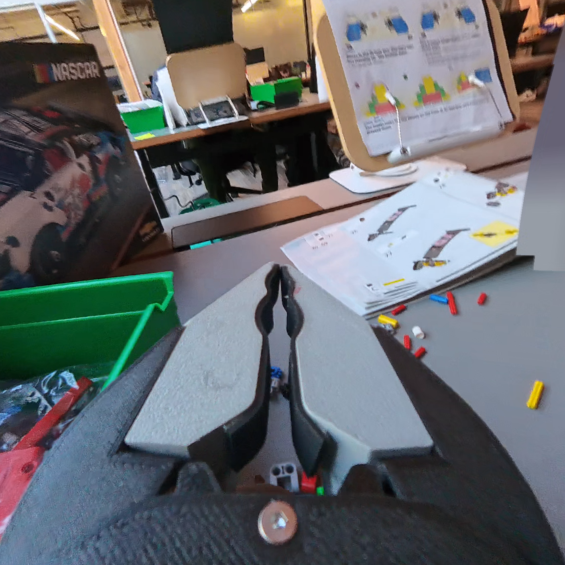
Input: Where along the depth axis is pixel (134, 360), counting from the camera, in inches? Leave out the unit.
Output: 6.1
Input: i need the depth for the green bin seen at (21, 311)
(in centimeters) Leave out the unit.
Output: 22.5
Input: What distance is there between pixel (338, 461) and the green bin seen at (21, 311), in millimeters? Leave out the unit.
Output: 251
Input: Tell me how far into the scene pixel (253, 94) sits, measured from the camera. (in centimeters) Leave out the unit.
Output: 212.1
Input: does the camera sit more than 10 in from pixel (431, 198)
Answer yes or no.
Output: Yes.
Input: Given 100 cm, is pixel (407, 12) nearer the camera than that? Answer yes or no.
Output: Yes.
